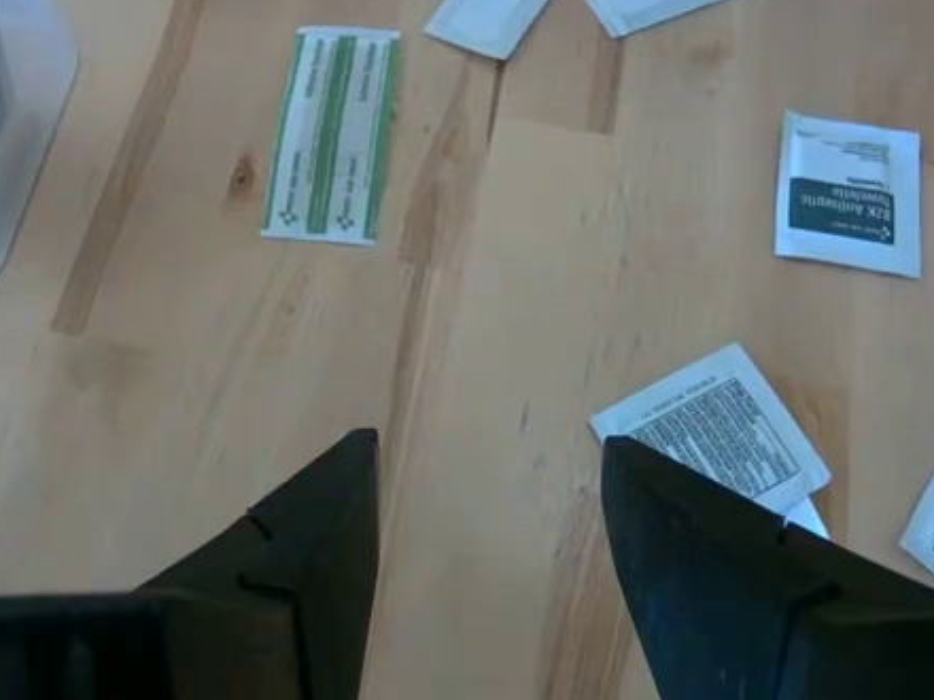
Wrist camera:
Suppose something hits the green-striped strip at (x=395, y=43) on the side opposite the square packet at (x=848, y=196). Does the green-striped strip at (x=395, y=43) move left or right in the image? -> Right
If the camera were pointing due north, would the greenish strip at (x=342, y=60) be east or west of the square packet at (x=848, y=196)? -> West
